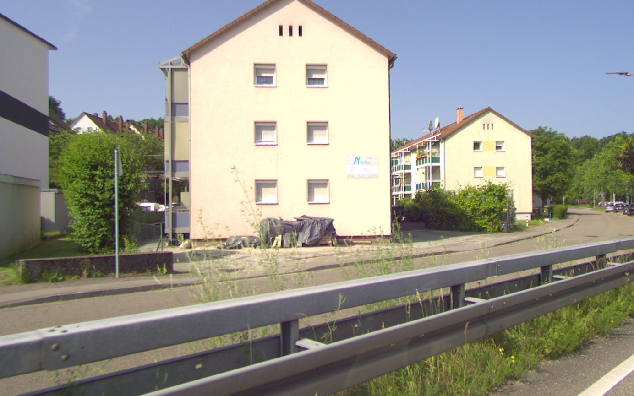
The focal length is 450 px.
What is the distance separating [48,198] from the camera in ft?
66.7

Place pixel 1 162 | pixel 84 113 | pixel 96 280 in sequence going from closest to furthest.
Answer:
pixel 96 280
pixel 1 162
pixel 84 113

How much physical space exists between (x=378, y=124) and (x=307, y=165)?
3807mm

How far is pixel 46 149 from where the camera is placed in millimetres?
29628

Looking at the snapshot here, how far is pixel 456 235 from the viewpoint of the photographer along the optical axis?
25079mm

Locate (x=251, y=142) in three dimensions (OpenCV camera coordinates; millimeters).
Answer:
(-3025, -2453, 20828)

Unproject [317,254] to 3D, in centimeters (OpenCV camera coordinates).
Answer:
(0, 186, 1550)

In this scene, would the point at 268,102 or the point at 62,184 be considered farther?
the point at 268,102

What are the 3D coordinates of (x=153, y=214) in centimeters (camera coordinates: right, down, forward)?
(-1271, 127, 3493)

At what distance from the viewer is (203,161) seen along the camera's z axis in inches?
810

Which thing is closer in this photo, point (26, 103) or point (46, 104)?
point (26, 103)

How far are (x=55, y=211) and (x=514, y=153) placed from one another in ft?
141

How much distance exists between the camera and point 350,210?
21.3 metres

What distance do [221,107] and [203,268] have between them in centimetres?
972

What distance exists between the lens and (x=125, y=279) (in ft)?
33.5

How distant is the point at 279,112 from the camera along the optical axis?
20992 millimetres

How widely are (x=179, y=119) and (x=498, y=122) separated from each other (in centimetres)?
3668

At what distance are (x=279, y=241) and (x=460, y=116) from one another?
38.4 metres

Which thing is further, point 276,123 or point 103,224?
point 276,123

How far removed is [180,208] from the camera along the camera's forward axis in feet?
83.9

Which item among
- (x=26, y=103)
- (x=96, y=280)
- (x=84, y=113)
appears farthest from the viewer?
(x=84, y=113)

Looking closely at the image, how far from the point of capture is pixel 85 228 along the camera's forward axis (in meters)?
13.9

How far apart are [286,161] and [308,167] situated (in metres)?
1.02
